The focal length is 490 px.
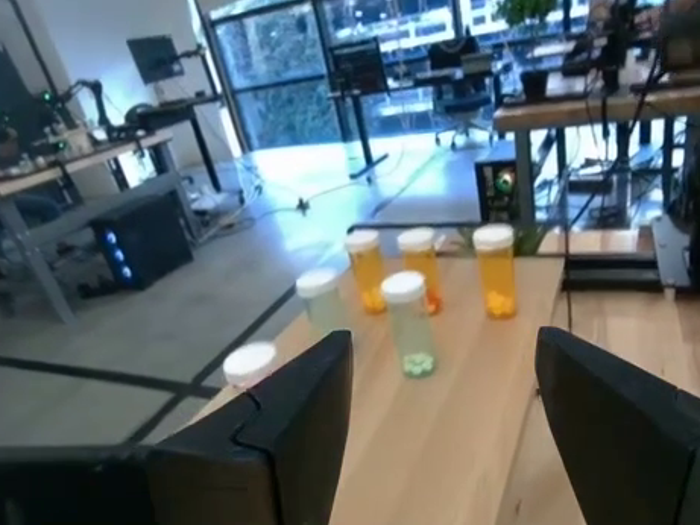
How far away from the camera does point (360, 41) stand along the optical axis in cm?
434.9

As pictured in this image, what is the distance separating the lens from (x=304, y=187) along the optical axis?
14.973 ft

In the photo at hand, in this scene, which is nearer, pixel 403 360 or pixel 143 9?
pixel 403 360

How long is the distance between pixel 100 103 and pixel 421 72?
2550 mm

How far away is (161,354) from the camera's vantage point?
2453mm

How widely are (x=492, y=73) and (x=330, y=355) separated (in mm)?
4419

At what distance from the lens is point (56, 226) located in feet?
10.306

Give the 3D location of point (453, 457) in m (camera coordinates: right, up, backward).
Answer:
(0.051, -0.096, -0.238)

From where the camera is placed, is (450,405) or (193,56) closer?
(450,405)

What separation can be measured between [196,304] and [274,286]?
45.1 cm

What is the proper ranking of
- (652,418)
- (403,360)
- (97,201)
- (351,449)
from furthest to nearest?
(97,201) > (403,360) > (351,449) > (652,418)

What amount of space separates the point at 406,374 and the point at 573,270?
0.428 metres

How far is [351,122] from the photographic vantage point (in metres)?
4.873

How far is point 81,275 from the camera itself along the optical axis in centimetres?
345.6

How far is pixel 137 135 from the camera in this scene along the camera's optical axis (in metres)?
3.706

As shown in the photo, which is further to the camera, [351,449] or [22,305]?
[22,305]

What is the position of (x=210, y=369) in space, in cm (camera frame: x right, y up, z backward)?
(-60.9, -47.3, -223.3)

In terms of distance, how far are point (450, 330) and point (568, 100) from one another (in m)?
1.701

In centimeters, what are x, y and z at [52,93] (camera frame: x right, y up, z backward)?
(-205.0, 117.4, -360.9)

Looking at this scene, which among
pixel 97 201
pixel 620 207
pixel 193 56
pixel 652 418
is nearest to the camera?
pixel 652 418

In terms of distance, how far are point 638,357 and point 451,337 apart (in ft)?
0.886

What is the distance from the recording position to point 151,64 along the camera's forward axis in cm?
394.4

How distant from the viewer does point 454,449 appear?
24.2cm
